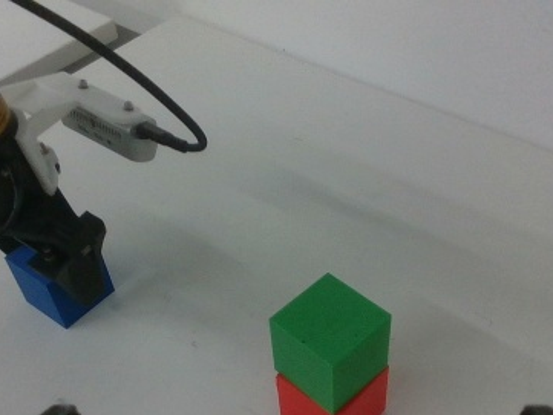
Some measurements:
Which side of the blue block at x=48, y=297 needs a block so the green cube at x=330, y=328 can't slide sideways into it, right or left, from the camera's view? Right.
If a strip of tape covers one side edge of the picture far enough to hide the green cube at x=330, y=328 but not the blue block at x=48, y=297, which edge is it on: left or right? Right.
